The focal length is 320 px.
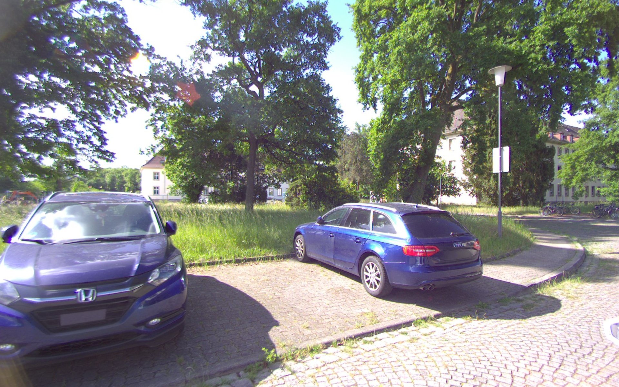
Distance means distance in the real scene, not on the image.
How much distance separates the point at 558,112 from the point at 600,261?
856 inches

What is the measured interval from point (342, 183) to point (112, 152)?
19.9 meters

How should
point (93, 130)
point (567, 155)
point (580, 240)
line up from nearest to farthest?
1. point (580, 240)
2. point (93, 130)
3. point (567, 155)

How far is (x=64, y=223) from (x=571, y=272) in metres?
9.40

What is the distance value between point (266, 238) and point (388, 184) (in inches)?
813

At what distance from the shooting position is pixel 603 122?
42477 mm

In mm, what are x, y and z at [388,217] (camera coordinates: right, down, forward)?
(1162, 317, 4809)

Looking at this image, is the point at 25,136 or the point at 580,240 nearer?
the point at 580,240

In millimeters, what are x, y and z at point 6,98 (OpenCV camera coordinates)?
(-19136, -5846, 19919)

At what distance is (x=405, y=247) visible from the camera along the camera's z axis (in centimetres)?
466

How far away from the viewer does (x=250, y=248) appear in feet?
26.3

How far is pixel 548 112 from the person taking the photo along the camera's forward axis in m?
23.4

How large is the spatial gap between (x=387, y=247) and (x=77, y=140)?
2870 centimetres

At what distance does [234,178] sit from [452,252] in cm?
4496

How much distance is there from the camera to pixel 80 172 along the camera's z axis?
25815 millimetres

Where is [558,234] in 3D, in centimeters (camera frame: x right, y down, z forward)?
(884, 134, 1136)

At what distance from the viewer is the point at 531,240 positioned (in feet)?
33.7

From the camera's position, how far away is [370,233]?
204 inches

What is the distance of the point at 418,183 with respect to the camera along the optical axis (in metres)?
24.1

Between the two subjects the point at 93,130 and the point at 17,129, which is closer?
the point at 17,129

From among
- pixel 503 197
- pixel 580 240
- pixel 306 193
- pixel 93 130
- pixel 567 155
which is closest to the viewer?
pixel 580 240

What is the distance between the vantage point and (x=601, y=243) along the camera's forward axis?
10220mm

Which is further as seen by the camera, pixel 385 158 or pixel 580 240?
pixel 385 158
